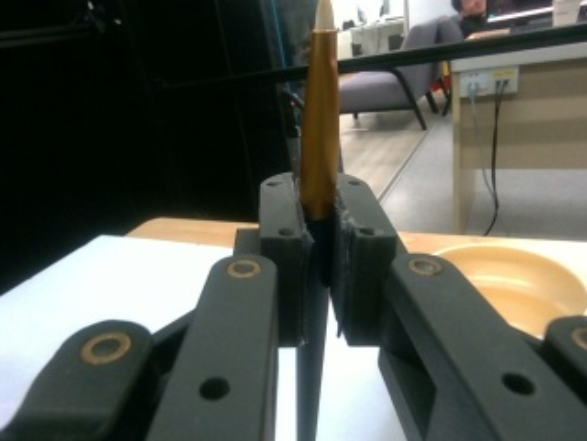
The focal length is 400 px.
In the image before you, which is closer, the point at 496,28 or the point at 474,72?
the point at 474,72

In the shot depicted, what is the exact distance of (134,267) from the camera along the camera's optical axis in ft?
1.653

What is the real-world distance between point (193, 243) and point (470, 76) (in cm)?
118.0

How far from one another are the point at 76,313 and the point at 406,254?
451 mm

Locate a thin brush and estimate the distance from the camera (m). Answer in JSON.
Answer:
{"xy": [318, 118], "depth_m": 0.092}

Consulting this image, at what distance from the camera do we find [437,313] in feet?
0.206

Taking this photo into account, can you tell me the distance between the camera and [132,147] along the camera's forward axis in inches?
57.21

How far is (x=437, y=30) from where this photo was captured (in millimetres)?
2882

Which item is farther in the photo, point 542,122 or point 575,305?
point 542,122

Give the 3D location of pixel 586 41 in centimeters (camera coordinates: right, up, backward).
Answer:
(63.5, 38.9, -88.0)

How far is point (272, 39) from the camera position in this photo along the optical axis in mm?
1358

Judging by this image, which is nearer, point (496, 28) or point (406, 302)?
point (406, 302)

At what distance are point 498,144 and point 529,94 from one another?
0.591ft

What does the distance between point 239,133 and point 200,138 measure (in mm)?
159

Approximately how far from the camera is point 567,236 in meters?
1.612

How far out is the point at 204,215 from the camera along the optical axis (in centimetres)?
163.5

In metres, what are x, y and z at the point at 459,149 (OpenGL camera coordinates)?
(0.603, 0.257, -1.466)

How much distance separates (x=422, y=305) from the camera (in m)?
0.064
